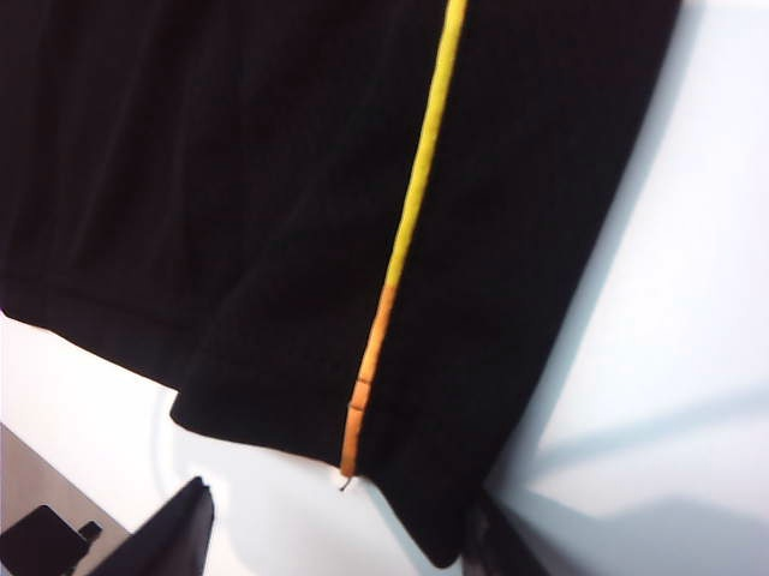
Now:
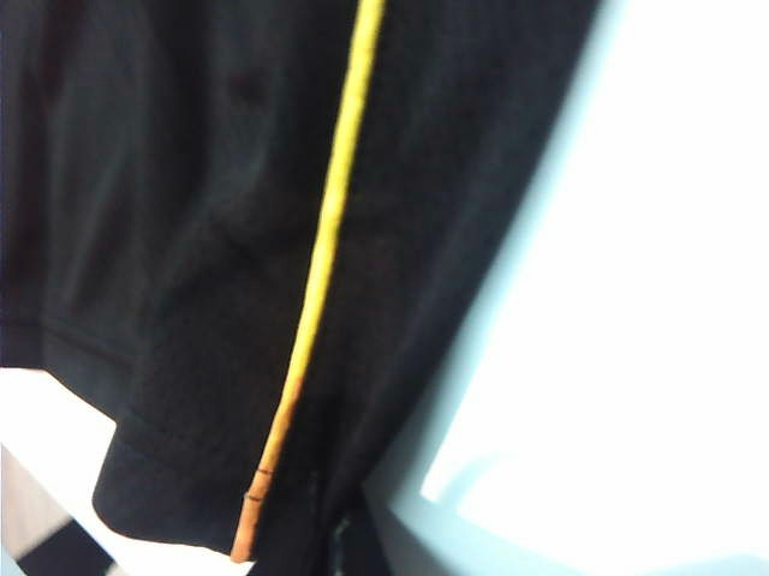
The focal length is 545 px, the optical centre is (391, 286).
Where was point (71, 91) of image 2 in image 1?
[91, 71]
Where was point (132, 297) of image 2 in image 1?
[147, 263]
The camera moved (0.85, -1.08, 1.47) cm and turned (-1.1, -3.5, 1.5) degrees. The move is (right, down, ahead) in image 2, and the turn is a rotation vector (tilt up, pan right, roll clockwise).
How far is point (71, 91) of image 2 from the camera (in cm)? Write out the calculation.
Same point in image 1: (91, 71)
Lens distortion: small
Corrected for the turn = (91, 71) rotated by (1.1, 3.5, -1.5) degrees = (126, 73)
Shift in x = 126 − 71 = 55 px
Pixels from centre = 126 − 391 = -265 px
Depth = (focal length × move right − pixels from centre × move ahead) / shift = (545 × 0.85 − (-265) × 1.47) / 55 = (463.25 − (-389.55)) / 55 = 852.8 / 55 = 15.5 cm
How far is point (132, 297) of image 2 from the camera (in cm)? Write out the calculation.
Same point in image 1: (147, 263)
Lens distortion: small
Corrected for the turn = (147, 263) rotated by (1.1, 3.5, -1.5) degrees = (185, 259)
Shift in x = 185 − 132 = 53 px
Pixels from centre = 185 − 391 = -206 px
Depth = (focal length × move right − pixels from centre × move ahead) / shift = (545 × 0.85 − (-206) × 1.47) / 53 = (463.25 − (-302.82)) / 53 = 766.07 / 53 = 14.5 cm
